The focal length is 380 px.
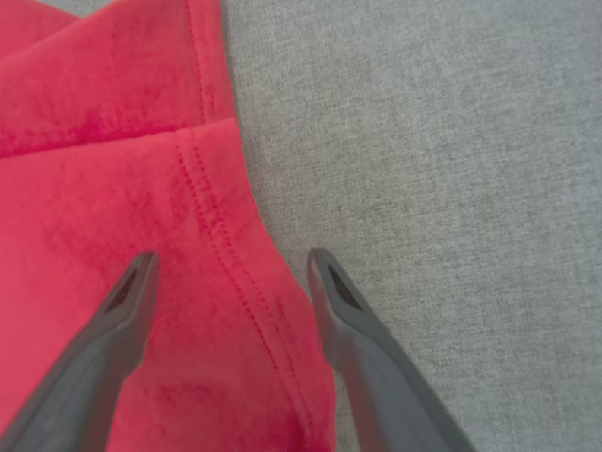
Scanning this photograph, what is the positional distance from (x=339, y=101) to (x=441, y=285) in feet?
0.248

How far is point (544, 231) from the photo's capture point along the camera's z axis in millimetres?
132

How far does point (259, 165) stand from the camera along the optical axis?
144 mm

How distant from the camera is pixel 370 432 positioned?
0.223 ft

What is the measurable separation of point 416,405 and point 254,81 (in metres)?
0.128

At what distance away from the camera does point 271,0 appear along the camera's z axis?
6.08 inches

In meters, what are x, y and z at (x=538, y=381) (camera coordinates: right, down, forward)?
(0.078, 0.051, 0.128)

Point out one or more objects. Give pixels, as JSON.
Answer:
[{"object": "stitched hem", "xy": [226, 239]}]

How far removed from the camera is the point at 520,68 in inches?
5.51

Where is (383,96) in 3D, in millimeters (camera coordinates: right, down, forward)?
(29, -47, 143)

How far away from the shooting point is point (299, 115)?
0.478 ft

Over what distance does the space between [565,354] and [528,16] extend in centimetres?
11.5

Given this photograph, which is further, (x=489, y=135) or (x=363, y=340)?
(x=489, y=135)

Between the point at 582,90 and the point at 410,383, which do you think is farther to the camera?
the point at 582,90

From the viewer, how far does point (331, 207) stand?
140 mm

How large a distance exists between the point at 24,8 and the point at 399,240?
0.504 feet

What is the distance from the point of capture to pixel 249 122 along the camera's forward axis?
14.7 cm

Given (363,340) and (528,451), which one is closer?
(363,340)
